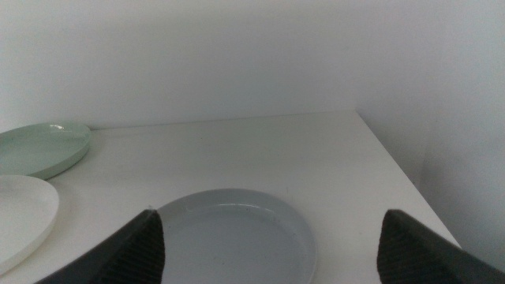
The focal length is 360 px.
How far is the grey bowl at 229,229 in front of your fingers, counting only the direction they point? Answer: 22.4 centimeters
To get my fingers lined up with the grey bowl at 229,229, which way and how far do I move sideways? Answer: Left by 3.3 centimeters
